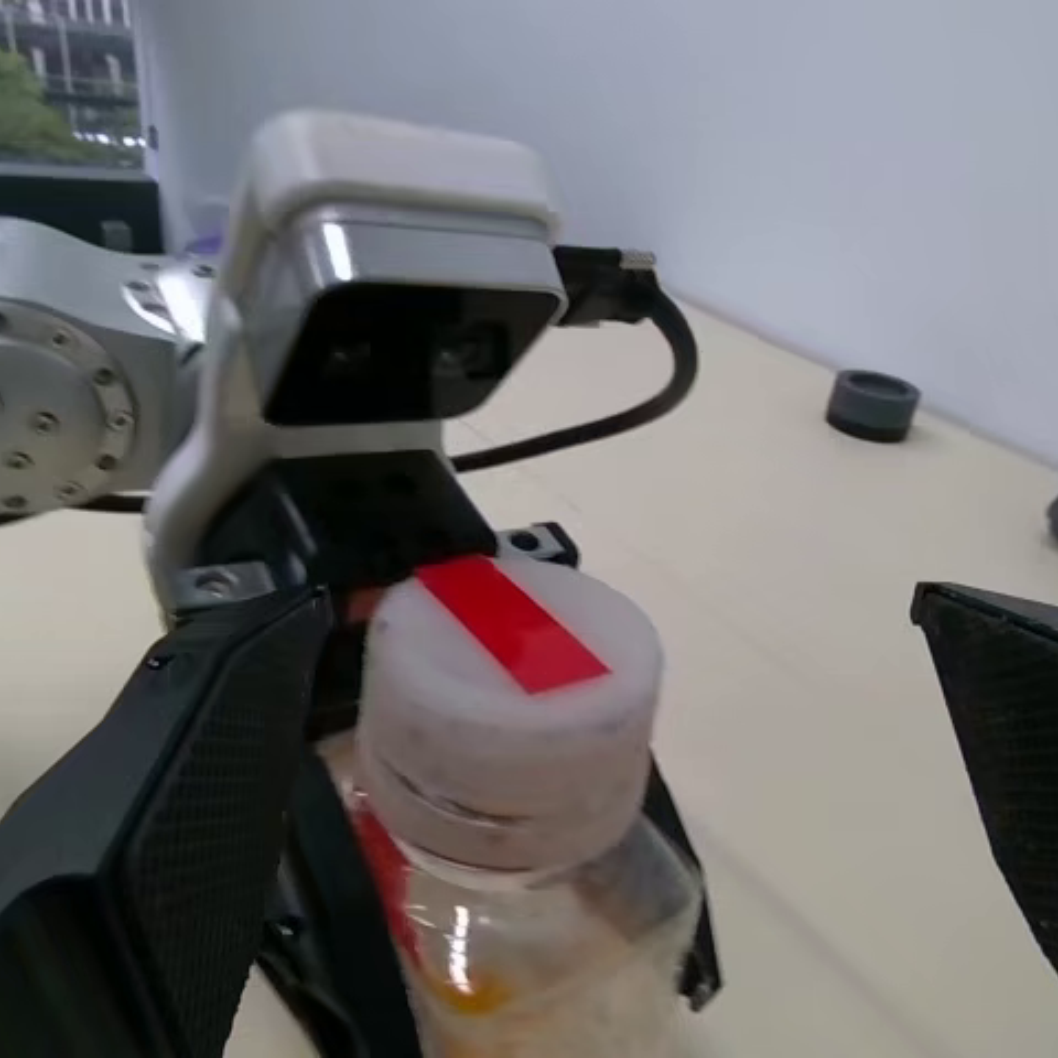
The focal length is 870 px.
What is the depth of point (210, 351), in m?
0.155
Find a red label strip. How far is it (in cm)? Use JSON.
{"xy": [538, 651], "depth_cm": 11.2}
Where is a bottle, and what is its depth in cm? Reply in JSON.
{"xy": [519, 865], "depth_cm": 10.8}
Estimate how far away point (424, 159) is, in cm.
12.6
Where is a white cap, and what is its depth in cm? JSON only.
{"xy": [494, 772], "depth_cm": 10.2}
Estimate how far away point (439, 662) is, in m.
0.109
